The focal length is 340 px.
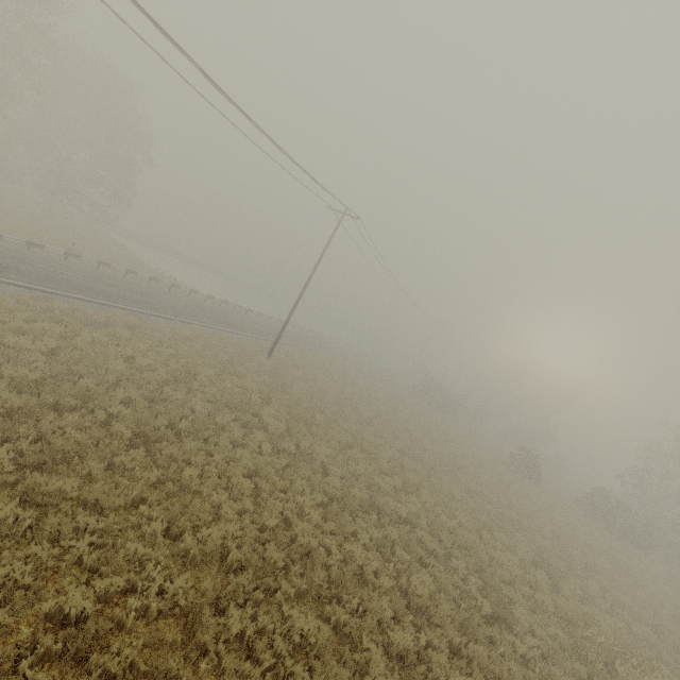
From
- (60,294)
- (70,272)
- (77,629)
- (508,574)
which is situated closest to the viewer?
(77,629)

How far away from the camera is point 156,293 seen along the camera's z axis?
86.0 ft

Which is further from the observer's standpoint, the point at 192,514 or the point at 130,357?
the point at 130,357

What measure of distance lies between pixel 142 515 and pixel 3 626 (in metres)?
2.83

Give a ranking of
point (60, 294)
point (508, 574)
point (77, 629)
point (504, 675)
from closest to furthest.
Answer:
point (77, 629), point (504, 675), point (508, 574), point (60, 294)

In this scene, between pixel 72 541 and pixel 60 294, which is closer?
pixel 72 541

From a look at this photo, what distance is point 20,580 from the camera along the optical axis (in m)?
5.03

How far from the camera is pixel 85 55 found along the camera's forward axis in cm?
3148

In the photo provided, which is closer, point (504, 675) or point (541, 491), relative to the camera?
point (504, 675)

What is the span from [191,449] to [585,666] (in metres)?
12.9

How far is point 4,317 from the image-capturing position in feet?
40.1

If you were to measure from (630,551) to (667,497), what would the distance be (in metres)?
7.80

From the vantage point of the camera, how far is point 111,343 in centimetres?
1441

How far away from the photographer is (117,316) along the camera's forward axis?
17.8 metres

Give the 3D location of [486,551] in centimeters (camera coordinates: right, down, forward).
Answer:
(587, 852, 1366)

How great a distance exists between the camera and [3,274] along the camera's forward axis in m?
15.3

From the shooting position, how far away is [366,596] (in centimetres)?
838

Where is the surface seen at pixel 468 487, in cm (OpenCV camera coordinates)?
(744, 855, 1975)
